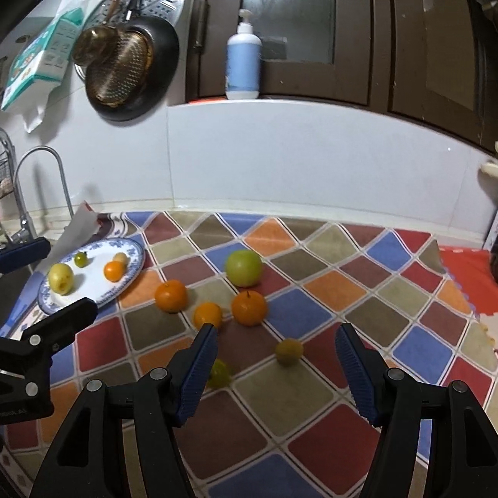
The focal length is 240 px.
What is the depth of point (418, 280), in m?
0.35
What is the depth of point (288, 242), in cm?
41.2
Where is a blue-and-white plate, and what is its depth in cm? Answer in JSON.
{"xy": [91, 284], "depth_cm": 29.0}
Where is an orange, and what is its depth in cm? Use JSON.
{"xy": [170, 294], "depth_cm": 25.5}
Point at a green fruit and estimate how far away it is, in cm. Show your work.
Position in the image: (244, 267)
Opposite edges: (225, 268), (262, 268)
Span in pixels = 262 − 225 = 37 px
Actual span ≈ 4.9 cm
Distance = focal length × actual span / span in pixels = 240 × 4.9 / 37 = 31.8 cm
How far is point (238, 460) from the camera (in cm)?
13.9
